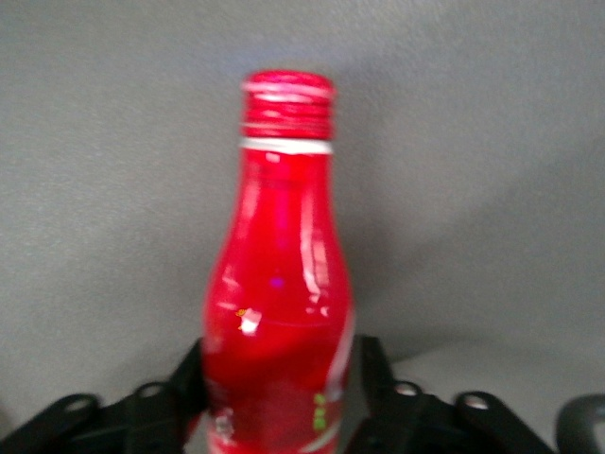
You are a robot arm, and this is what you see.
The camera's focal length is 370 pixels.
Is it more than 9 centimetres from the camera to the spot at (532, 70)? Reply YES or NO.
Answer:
YES.
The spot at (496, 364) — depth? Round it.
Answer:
16 centimetres.
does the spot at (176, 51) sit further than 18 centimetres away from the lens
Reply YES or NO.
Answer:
NO.
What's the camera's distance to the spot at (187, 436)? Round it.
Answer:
11 centimetres.
